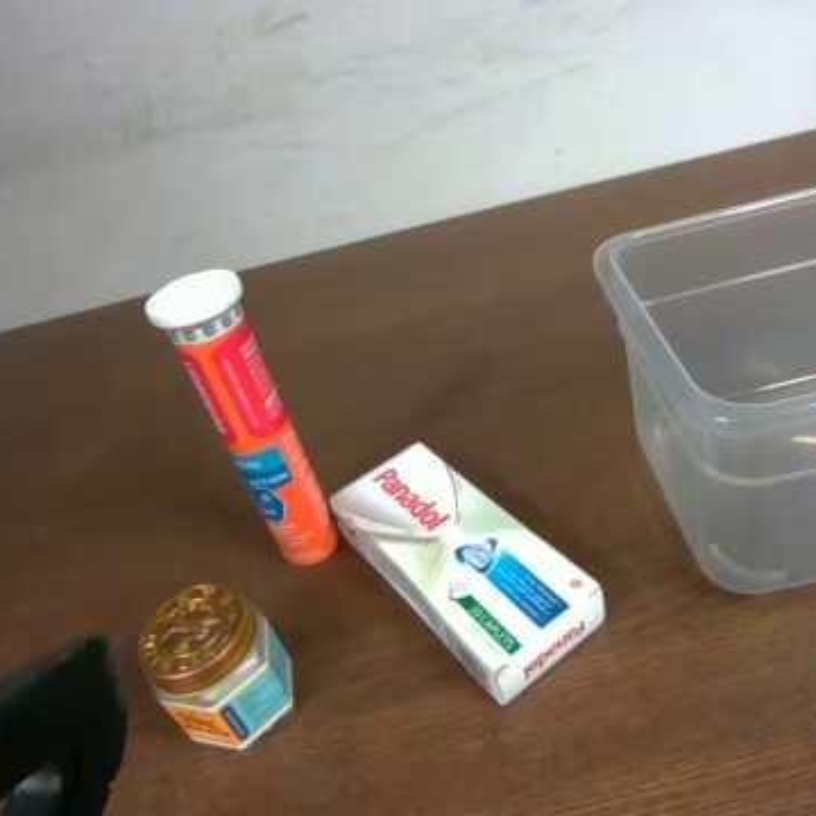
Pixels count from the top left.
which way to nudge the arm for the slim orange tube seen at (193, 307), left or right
left
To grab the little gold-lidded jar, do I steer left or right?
left
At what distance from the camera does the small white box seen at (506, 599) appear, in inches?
10.5 inches
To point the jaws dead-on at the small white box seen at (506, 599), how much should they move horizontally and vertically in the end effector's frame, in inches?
0.3 inches to the right, then 4.2 inches down
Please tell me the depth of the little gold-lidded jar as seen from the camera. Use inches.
9.6 inches
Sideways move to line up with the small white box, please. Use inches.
0.3 inches to the right
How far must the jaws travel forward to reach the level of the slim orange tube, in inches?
6.9 inches
